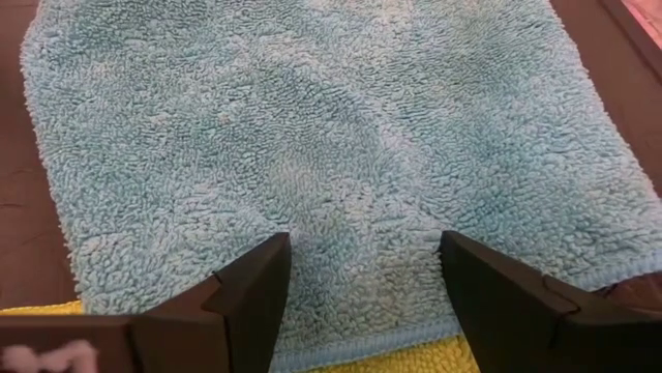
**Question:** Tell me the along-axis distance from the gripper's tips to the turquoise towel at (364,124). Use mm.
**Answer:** Roughly 46 mm ahead of the tips.

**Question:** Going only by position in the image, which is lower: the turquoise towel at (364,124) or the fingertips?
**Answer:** The fingertips are lower in the image.

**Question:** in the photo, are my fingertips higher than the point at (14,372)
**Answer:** Yes.

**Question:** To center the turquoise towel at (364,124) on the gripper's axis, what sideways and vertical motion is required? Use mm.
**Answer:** You'd move 3 mm to the right and 30 mm up.

